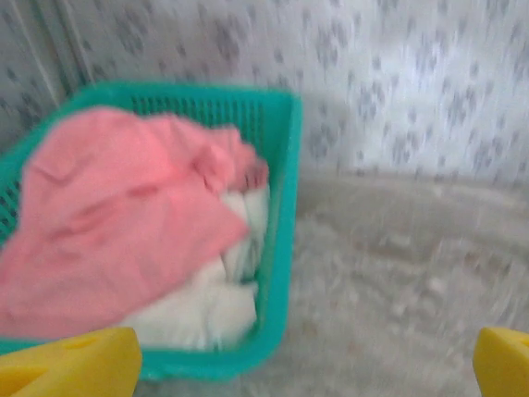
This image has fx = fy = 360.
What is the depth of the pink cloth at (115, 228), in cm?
31.5
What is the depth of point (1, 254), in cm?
29.5
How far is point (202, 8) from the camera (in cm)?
39.7
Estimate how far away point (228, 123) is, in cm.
45.6
